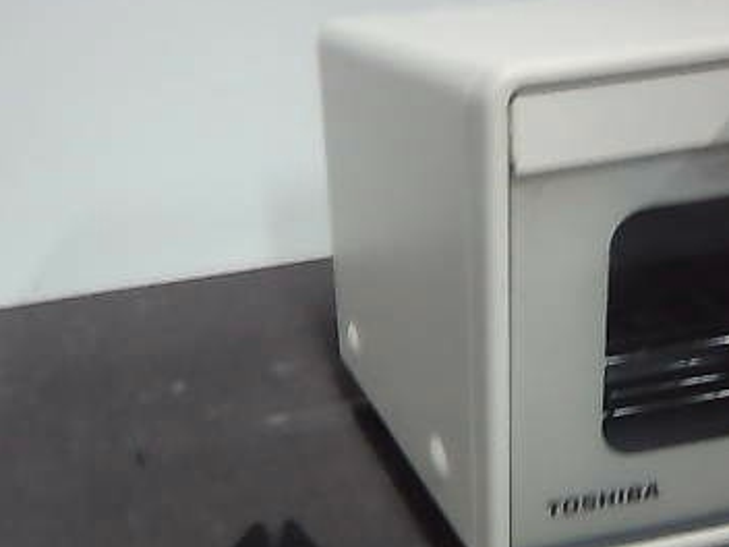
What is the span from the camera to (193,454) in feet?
1.589

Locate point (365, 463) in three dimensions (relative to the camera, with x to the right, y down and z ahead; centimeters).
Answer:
(0.1, 9.5, 47.0)

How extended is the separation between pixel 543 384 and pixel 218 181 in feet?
1.521

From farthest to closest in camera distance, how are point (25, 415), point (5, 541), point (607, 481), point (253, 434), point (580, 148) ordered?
point (25, 415) > point (253, 434) > point (5, 541) > point (607, 481) > point (580, 148)

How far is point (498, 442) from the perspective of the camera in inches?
12.37

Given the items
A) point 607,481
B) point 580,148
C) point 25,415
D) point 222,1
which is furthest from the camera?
point 222,1

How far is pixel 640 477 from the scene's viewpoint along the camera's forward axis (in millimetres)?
336

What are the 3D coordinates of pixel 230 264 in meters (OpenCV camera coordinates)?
(-0.108, -0.008, 0.754)

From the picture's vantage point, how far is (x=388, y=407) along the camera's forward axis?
430 millimetres

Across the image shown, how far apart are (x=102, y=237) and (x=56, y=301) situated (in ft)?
0.207

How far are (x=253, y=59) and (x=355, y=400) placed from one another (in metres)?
0.297

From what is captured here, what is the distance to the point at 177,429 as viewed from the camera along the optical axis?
1.682 feet

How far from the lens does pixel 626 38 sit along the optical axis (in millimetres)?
306

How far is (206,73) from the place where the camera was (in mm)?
697

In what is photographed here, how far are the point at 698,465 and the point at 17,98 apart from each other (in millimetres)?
526

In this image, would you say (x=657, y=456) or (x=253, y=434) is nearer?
(x=657, y=456)

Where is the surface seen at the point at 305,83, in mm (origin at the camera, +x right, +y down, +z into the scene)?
(-45, -144, 720)

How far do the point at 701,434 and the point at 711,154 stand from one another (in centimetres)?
10.0

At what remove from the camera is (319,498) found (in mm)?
441

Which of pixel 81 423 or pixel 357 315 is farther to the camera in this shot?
pixel 81 423

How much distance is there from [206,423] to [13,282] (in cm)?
27.5

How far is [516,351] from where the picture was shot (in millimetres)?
304
